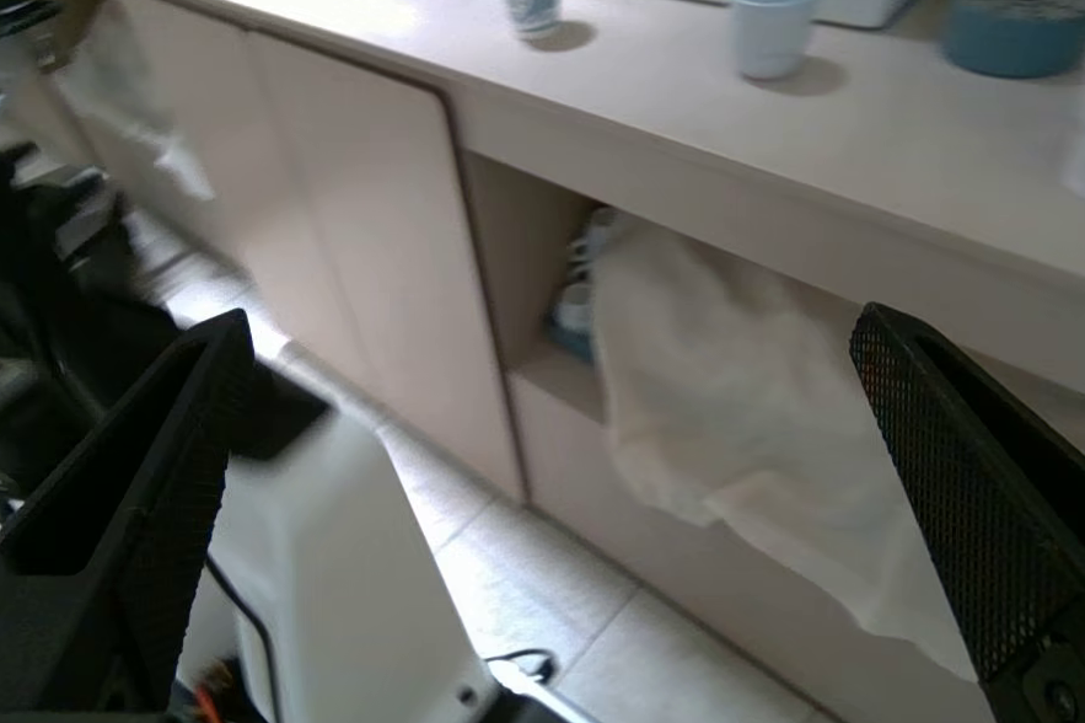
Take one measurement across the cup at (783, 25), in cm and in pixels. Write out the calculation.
Physical span ≈ 6.7 cm
Edges: (734, 25), (812, 25)
Apparent span = 812 - 734 = 78 px
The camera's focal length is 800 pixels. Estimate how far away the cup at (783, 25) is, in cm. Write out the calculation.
Depth = focal length * physical span / apparent span = 800 * 6.7 / 78 = 68.7 cm
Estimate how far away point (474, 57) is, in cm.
87.2
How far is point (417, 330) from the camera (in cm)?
131.2
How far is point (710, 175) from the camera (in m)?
0.692
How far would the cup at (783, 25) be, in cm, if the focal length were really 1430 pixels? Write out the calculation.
Depth = focal length * physical span / apparent span = 1430 * 6.7 / 78 = 122.8 cm
